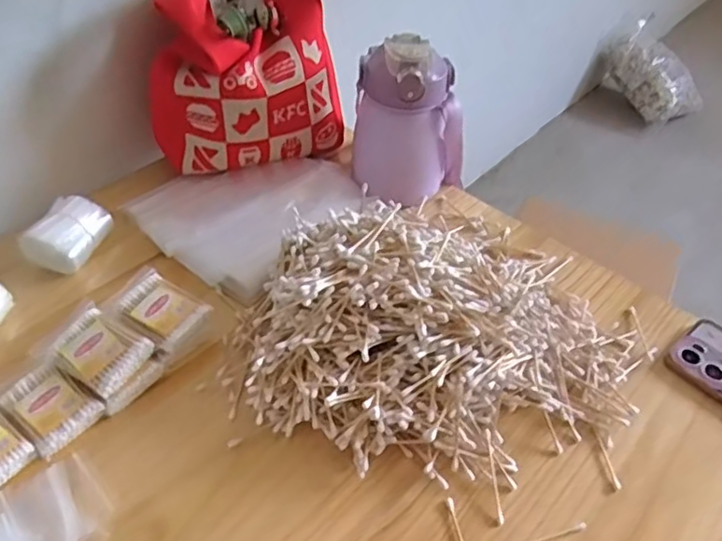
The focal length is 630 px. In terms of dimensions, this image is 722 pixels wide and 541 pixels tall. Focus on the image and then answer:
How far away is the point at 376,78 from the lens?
65.0 centimetres

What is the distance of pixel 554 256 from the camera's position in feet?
2.237

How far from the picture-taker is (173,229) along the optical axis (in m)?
0.670

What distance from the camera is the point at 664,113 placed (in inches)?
74.96

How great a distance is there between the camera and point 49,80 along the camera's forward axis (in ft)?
2.154

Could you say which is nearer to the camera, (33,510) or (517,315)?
(33,510)

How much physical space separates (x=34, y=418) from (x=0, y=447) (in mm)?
30

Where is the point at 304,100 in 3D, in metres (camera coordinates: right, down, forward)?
(-0.064, -0.192, 0.712)

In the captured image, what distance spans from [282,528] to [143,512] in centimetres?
10.5

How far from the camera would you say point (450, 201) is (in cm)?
74.4

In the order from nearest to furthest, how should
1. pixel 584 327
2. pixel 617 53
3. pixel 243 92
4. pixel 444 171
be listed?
1. pixel 584 327
2. pixel 243 92
3. pixel 444 171
4. pixel 617 53

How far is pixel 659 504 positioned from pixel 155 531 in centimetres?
38.2

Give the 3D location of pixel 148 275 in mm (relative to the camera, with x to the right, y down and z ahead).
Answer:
(-199, 5, 594)

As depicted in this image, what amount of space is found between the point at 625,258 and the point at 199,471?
118.1cm

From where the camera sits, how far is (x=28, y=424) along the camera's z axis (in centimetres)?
50.1

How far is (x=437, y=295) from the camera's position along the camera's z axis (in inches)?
20.94

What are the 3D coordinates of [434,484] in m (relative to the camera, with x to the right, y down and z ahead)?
(0.057, 0.166, 0.488)

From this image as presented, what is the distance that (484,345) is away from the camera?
51.9 centimetres

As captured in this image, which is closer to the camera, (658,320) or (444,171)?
(658,320)

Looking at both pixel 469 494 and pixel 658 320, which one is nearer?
pixel 469 494

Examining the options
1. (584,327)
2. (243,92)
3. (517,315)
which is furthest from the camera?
(243,92)

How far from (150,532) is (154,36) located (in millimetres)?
522

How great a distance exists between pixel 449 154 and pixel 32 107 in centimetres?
44.9
